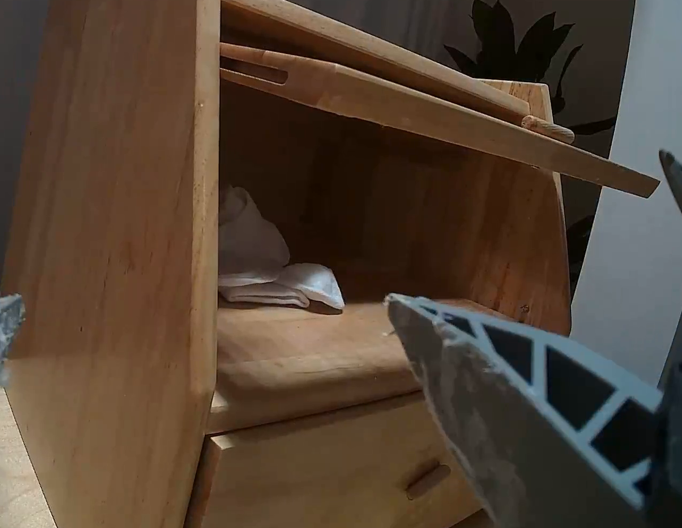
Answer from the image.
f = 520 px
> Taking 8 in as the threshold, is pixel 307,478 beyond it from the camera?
Yep
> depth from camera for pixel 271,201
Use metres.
0.685 m
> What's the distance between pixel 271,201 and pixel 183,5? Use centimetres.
45.3 cm
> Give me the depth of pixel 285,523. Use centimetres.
28.9 cm
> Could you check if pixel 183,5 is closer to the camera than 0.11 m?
Nope
